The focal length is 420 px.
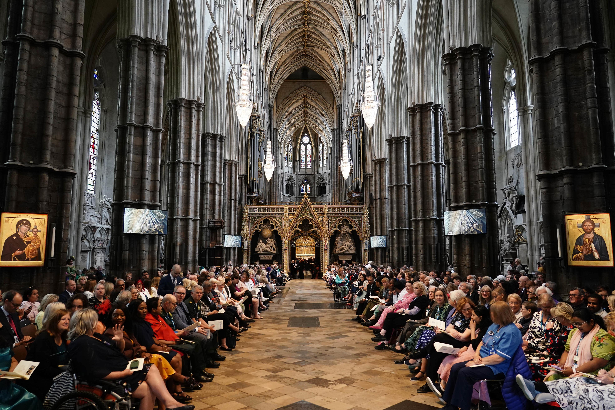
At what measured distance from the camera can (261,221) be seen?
96.9 feet

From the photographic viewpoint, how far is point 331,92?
2106 inches

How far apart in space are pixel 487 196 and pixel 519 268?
4.32 metres

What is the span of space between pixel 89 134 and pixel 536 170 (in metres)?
19.8

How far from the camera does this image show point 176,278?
33.2 ft

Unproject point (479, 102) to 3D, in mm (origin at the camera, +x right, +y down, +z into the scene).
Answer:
(4749, -2840, 11695)

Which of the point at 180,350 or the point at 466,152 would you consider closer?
the point at 180,350

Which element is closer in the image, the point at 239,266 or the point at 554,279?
the point at 554,279

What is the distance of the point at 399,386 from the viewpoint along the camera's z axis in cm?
553

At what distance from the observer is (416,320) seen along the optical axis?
7.36 metres

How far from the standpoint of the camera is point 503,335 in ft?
13.5

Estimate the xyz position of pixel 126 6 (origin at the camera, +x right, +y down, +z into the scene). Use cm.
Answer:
(-522, -574, 1220)

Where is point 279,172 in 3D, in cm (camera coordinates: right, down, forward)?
(-352, -409, 5378)

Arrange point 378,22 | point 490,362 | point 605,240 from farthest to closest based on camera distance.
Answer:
point 378,22, point 605,240, point 490,362

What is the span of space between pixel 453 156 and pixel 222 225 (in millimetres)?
11653

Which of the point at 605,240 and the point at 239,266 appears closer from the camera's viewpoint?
the point at 605,240

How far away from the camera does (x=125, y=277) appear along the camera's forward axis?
1093 cm

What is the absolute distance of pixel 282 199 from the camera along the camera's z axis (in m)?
57.5

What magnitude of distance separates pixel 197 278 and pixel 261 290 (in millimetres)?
4816

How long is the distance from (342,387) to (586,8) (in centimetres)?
819

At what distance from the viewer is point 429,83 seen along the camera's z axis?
16.9 meters

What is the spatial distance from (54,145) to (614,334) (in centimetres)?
901

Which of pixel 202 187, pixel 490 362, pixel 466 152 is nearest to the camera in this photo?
pixel 490 362
